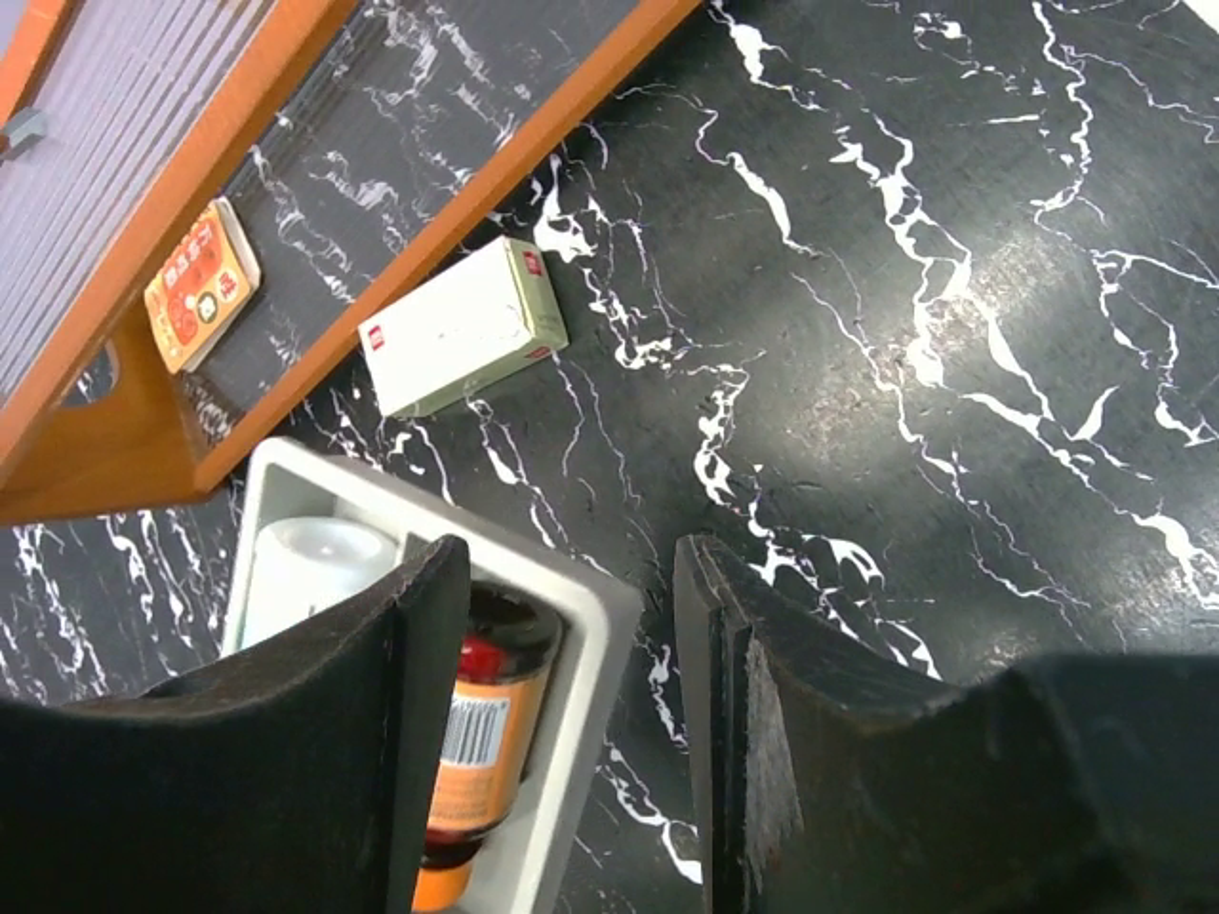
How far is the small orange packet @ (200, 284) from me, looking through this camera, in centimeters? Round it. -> 51 centimetres
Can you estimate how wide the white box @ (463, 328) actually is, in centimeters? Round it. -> 6 centimetres
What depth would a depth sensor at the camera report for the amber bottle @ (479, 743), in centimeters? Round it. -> 21 centimetres
